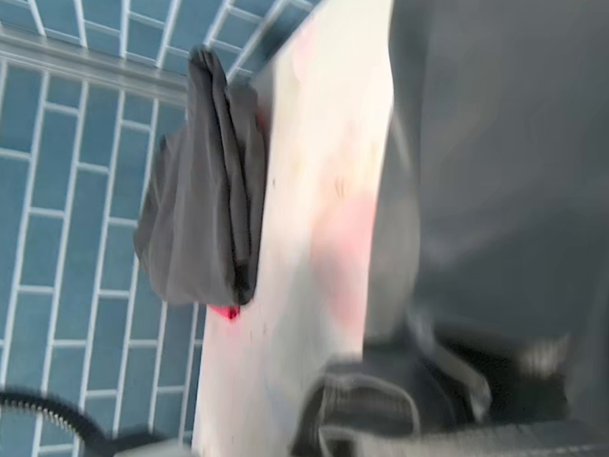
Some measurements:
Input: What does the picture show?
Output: A blurry, tilted close-up shows folded dark grey fabric on a pale surface with pinkish patches, beside a blue tiled wall, with more dark material in the foreground.
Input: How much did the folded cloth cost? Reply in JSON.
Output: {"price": null, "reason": "can't tell from the photo"}
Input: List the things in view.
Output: Folded grey fabric, a bit of something red under it, a pale surface with pinkish patches, blue tiles with white grout, a black ribbed cable or hose, and large dark grey and black shapes up close.
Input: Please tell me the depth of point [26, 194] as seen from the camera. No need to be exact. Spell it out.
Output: six hundred eighty-eight millimetres
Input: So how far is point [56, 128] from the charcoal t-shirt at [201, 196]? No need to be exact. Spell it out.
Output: three hundred sixteen millimetres
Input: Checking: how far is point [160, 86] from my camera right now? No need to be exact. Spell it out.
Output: seven hundred twenty-three millimetres
